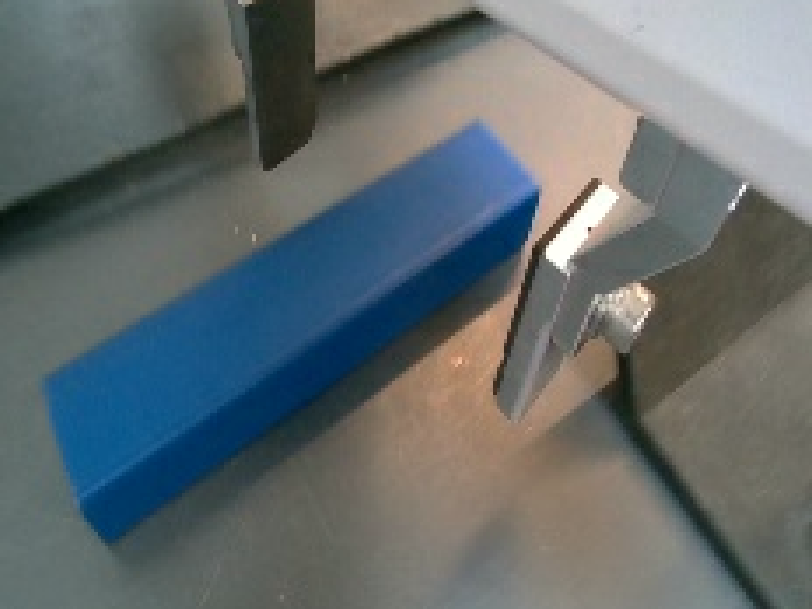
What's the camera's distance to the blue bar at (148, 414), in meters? About 0.135 meters from the camera.
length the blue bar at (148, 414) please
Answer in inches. around 5.7 inches
